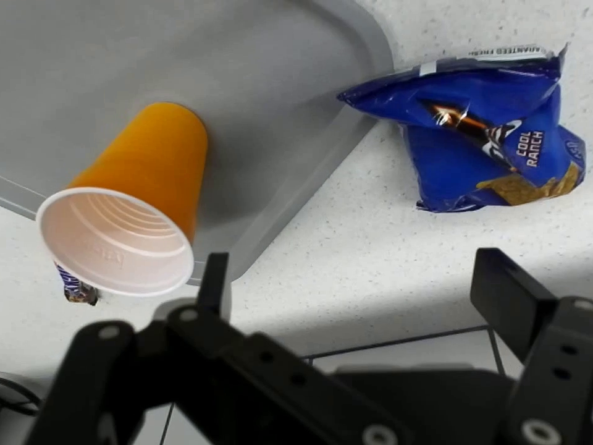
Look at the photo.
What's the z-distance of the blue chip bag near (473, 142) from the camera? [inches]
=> 9.5
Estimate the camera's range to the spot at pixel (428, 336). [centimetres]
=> 50.2
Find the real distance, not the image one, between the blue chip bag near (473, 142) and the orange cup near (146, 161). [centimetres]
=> 18.1
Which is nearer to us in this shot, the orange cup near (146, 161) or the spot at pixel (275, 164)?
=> orange cup near (146, 161)
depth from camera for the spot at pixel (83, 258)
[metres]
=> 0.283
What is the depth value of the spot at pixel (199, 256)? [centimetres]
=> 44.0
